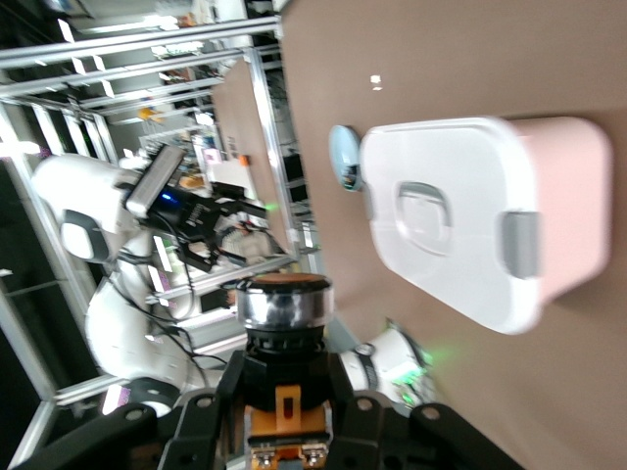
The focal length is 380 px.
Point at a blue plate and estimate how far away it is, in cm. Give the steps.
Position in the image: (343, 137)
Opposite edges: (343, 126), (346, 188)
Span in the image = √((346 − 343)² + (188 − 126)²) = 62 px
Real span ≈ 17.0 cm
Depth = focal length × real span / span in the image = 380 × 17.0 / 62 = 104.2 cm
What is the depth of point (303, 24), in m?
1.13
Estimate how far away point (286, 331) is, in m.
0.14
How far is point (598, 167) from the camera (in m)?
0.39
